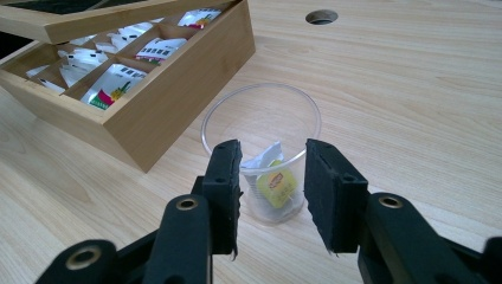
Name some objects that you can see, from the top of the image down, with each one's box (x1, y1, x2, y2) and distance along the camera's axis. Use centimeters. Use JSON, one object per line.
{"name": "wooden tea box", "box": [0, 0, 255, 172], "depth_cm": 24.1}
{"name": "white tea packet", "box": [178, 8, 221, 30], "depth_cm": 31.5}
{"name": "white tea packet", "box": [69, 34, 96, 46], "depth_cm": 34.5}
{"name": "white tea packet", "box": [135, 38, 187, 64], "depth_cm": 28.2}
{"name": "white tea packet", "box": [81, 64, 147, 110], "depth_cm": 25.8}
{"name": "clear plastic cup", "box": [201, 83, 321, 225], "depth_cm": 18.6}
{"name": "yellow tea bag", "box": [257, 160, 297, 208], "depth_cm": 15.1}

